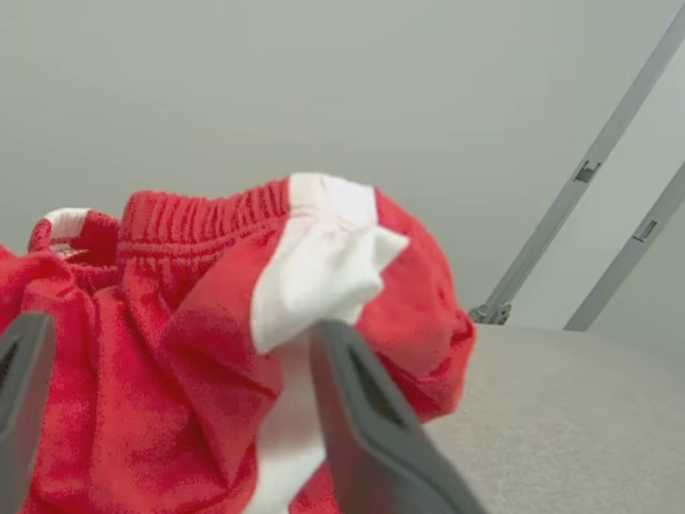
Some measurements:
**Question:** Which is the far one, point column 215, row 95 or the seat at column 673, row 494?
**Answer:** Point column 215, row 95

